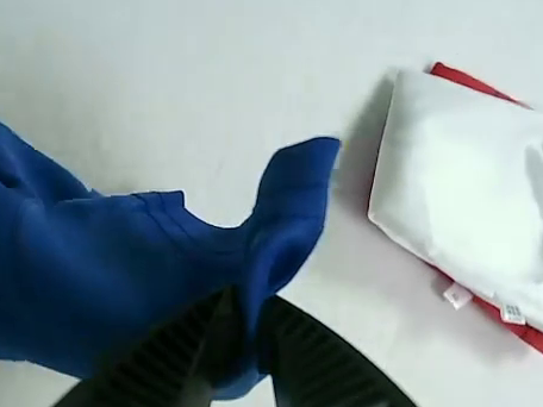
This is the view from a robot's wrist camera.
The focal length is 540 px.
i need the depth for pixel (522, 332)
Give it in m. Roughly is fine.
0.32 metres
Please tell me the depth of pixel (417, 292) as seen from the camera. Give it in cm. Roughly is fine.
35 centimetres
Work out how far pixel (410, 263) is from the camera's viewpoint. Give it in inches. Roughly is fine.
14 inches
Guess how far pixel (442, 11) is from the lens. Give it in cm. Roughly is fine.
40 centimetres
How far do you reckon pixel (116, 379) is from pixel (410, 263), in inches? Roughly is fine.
11 inches
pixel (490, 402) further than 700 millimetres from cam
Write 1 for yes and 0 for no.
0
